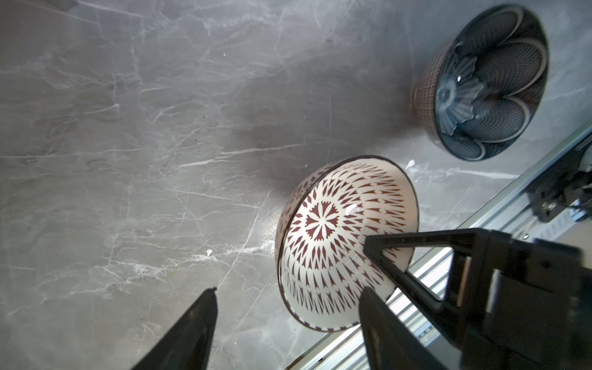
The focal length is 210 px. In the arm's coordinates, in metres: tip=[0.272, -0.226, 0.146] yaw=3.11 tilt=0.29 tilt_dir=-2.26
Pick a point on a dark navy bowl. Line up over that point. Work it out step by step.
Dark navy bowl: pixel (486, 84)
Going straight down, the gripper lands at: (278, 248)
Gap right in the image ≈ 0.223 m
Gap up in the image ≈ 0.111 m
Image right, in the arm's axes = (cos(yaw), sin(yaw)) = (cos(3.11), sin(3.11)) = (-1.000, 0.032)
Image up, in the arm's axes = (-sin(yaw), cos(yaw)) = (-0.032, -1.000)
Move = gap right × image right + gap up × image up = 0.223 × (-1.000, 0.032) + 0.111 × (-0.032, -1.000) = (-0.227, -0.104) m
New position = tip + move = (0.272, -0.226) + (-0.227, -0.104) = (0.045, -0.330) m
Distance to move = √((-0.227)² + (-0.104)²) = 0.250 m
Lined up before moving (within 0.02 m)? 0.250 ≥ 0.02, so no
